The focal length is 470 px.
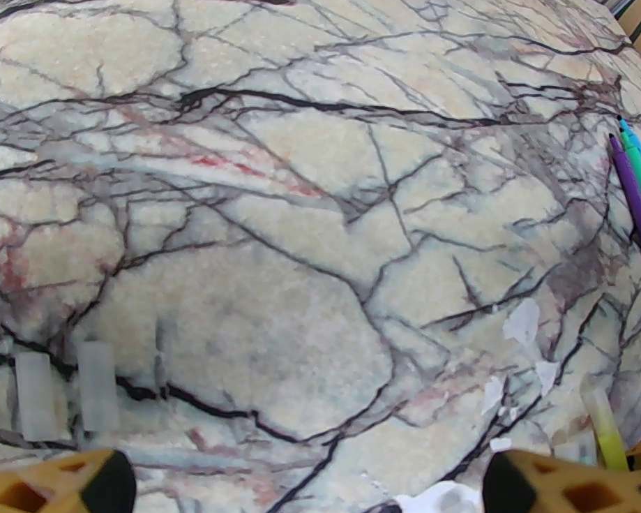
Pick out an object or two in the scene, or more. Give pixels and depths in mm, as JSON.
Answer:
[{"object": "marble-patterned table", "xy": [253, 185], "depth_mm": 225}]

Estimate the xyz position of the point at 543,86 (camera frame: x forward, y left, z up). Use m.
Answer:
(0.357, -0.199, 0.149)

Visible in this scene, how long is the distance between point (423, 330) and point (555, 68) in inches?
12.57

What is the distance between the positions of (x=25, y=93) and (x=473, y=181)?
267 mm

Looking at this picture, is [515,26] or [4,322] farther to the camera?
[515,26]

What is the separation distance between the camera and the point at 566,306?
0.899 ft

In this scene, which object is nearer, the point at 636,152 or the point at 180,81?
the point at 180,81

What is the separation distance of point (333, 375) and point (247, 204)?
0.089m

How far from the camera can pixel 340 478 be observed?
0.627ft

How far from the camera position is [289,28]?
0.271 meters

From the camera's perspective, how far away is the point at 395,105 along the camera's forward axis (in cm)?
27.7

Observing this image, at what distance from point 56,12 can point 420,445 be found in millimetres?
320

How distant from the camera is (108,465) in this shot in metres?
0.081

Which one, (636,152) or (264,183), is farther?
(636,152)

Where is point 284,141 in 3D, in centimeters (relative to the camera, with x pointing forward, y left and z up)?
(24.0, 1.9, 6.0)

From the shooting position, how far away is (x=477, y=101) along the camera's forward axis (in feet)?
1.016

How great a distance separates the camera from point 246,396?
19.0 cm

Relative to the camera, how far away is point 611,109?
0.400 m
